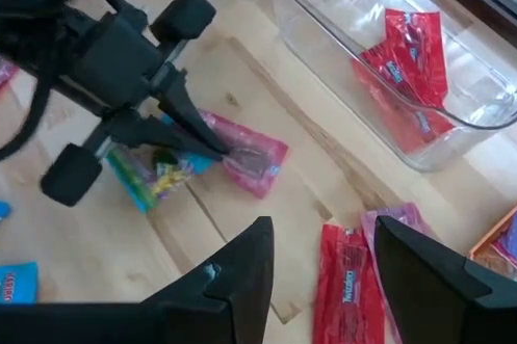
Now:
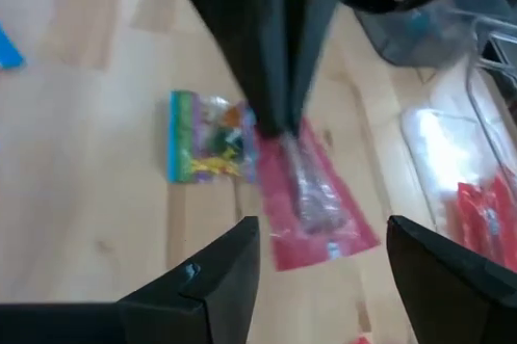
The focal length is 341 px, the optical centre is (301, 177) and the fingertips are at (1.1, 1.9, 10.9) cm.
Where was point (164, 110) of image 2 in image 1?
[110, 169]
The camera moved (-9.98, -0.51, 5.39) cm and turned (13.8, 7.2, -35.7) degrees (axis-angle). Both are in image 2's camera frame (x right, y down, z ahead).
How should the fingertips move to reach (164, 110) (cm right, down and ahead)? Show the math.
Match in image 1: (110, 169)
Lens distortion: small
Corrected for the turn = (110, 169) rotated by (-13.8, -7.2, 35.7) degrees = (75, 118)
Parallax in x = 75 - 164 = -89 px
Pixels from centre = 75 - 301 = -226 px
Depth = (focal length * move right - pixels from centre * move ahead) / parallax = (341 * (-9.98) - (-226) * 5.39) / (-89) = (-3403.18 - (-1218.14)) / (-89) = -2185.04 / (-89) = 24.6 cm
Right of the camera = (x - centre x) * depth / focal length = (164 - 301) * 24.6 / 341 = -9.9 cm
Down from the camera = (y - centre y) * depth / focal length = (110 - 177) * 24.6 / 341 = -4.8 cm
From the fingertips = (right, down, depth) - fingertips = (-9.9, -4.8, 24.6) - (1.1, 1.9, 10.9) = (-11.0, -6.7, 13.7) cm
Between the fingers? no
